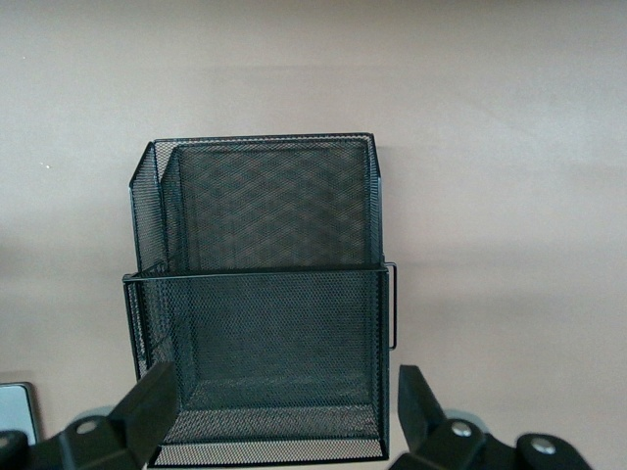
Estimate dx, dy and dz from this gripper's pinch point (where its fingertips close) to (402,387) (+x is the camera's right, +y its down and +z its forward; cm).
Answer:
(4.3, -0.4, -2.3)

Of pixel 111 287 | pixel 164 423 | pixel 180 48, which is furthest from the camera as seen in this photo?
pixel 111 287

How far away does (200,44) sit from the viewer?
0.47m

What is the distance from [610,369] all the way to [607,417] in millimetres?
73

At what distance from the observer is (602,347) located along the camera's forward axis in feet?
1.72

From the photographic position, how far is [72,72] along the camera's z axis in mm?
468

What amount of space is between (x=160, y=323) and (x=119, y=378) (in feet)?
0.60

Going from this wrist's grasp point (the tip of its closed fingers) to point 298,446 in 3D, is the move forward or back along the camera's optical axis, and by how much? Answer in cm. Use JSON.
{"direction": "forward", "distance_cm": 23.3}

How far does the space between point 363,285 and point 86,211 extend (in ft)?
1.24

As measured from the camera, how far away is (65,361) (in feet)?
1.72

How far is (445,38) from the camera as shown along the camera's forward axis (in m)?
0.47

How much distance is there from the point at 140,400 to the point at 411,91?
1.510 feet

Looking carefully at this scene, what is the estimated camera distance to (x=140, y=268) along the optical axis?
376 millimetres

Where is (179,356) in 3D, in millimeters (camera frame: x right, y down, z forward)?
(-169, 149, 468)

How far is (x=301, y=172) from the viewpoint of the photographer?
0.49 m

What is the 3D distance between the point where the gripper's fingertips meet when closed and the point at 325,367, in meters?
0.38

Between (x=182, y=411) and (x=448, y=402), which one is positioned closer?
(x=182, y=411)

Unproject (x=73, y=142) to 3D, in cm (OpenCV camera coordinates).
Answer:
(-31.0, -12.1, 48.1)

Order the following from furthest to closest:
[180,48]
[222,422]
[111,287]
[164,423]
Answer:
[111,287] → [180,48] → [222,422] → [164,423]

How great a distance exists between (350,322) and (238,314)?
151 mm

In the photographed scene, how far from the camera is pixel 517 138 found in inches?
19.03

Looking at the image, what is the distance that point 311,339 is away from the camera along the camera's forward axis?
1.693 feet

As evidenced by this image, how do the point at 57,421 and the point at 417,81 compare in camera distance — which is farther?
the point at 57,421

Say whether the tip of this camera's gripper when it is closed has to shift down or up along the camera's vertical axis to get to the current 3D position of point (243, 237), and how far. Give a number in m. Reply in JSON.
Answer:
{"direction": "up", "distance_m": 0.059}

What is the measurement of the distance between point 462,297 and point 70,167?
1.789ft

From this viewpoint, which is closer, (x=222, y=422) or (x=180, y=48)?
(x=222, y=422)

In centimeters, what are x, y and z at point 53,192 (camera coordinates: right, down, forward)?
(-34.2, -5.8, 48.9)
